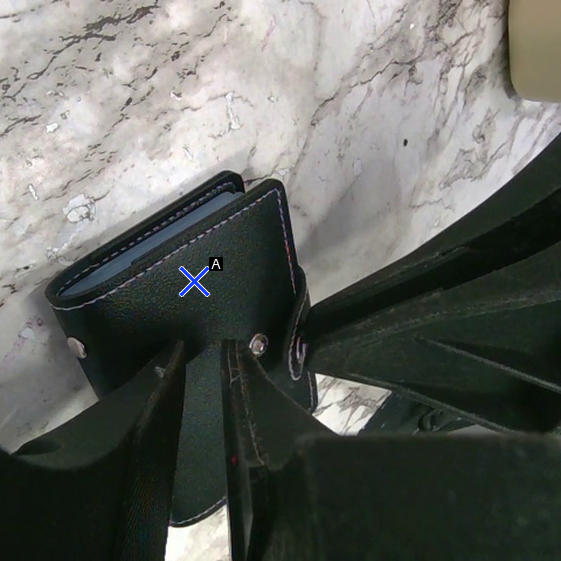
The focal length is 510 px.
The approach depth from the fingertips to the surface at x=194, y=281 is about 1.4 cm.
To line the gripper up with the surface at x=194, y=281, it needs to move 0.2 cm left.
